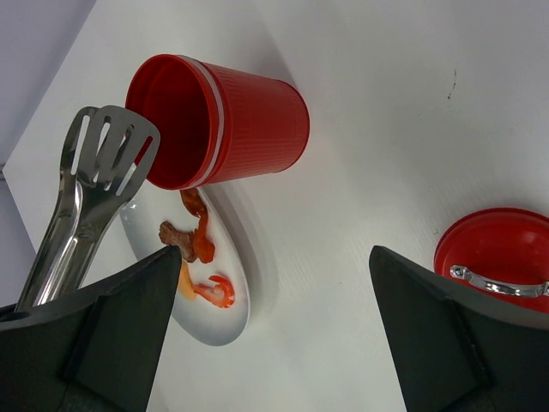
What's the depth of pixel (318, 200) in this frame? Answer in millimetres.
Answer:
368 millimetres
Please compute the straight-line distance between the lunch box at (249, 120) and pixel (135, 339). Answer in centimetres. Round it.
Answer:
20 centimetres
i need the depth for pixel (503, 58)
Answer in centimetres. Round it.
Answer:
26 centimetres
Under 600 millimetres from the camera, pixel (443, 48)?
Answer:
yes
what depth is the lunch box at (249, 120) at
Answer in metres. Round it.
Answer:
0.27 metres
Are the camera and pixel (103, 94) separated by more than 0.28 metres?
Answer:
yes
